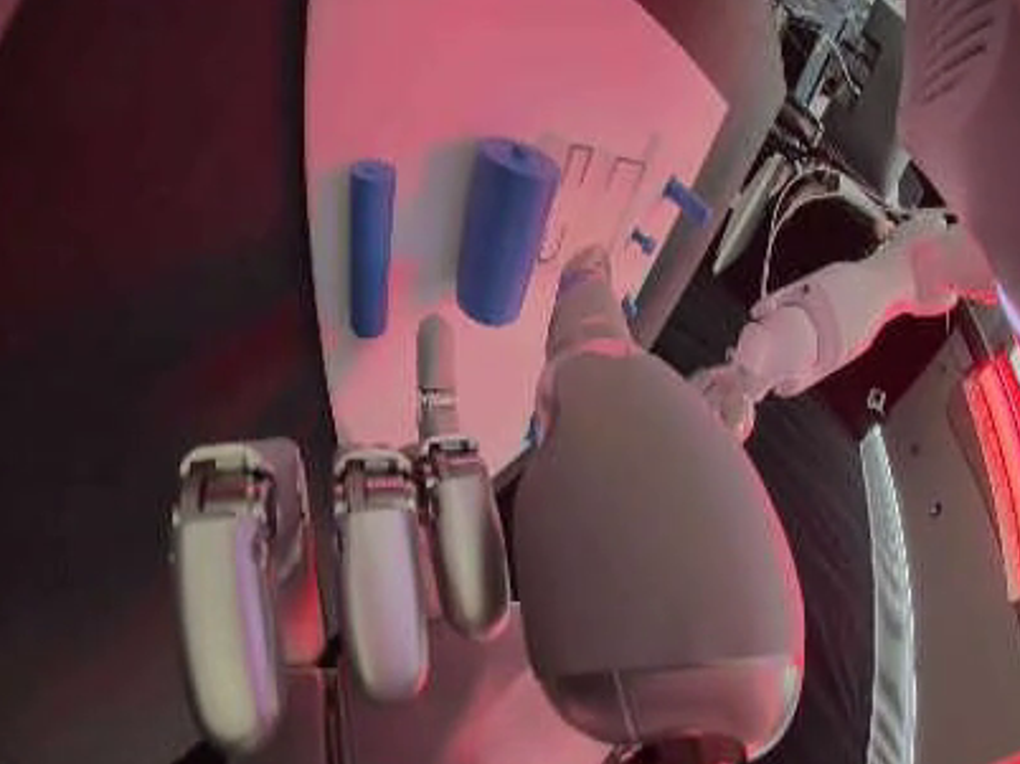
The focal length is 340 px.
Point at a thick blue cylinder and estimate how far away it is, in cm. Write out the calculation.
Pixel: (511, 229)
Opposite edges: (463, 224), (541, 244)
Size in pixels = sqrt((541 - 463)^2 + (244 - 224)^2) = 81 px
Actual size: about 3.2 cm
Depth = focal length * actual size / size in pixels = 340 * 3.2 / 81 = 13.4 cm
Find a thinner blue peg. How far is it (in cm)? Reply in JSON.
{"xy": [371, 247], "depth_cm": 9.8}
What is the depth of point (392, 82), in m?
0.085
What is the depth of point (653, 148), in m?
0.213
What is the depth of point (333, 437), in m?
0.167
